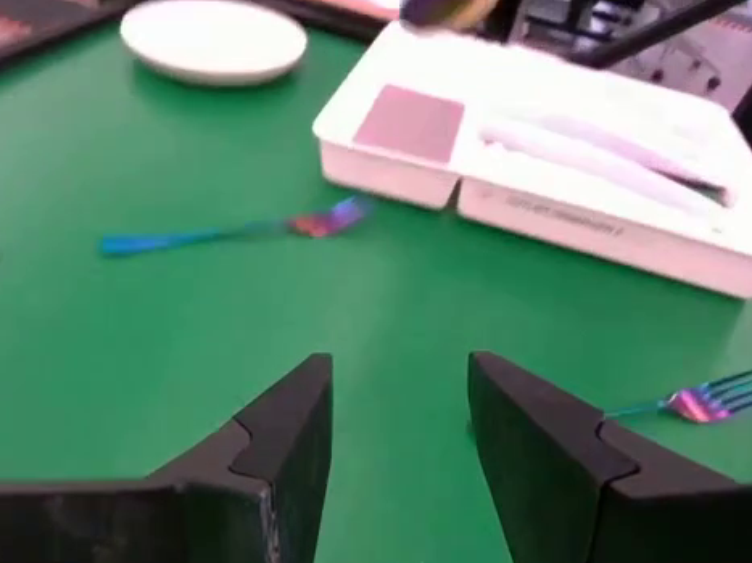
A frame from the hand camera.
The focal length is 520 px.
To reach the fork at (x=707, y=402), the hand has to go right.
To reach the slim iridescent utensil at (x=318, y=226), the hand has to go left.
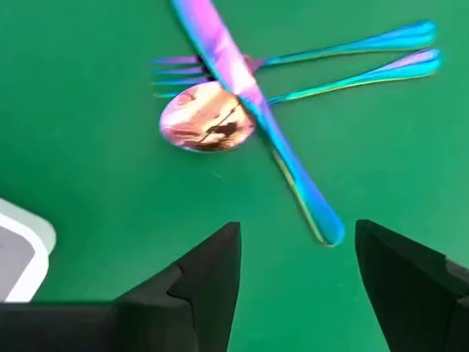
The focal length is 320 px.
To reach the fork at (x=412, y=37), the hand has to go right.
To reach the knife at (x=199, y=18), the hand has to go left.
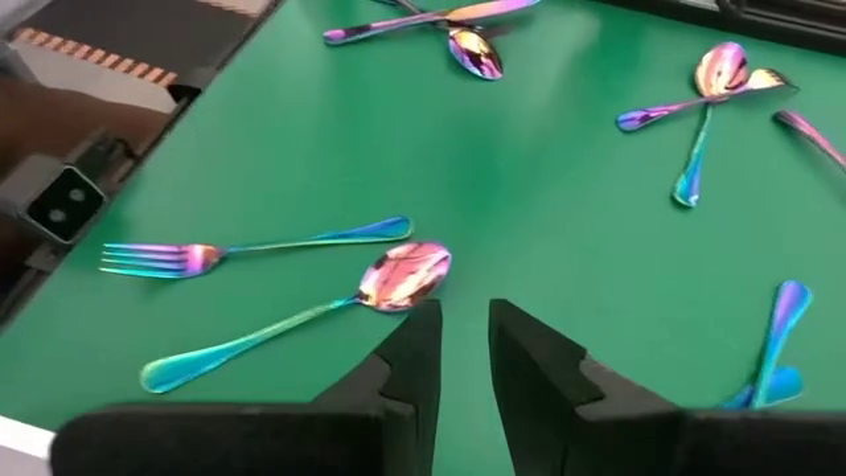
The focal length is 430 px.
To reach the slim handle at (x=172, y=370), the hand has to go left.
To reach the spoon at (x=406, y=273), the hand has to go left.
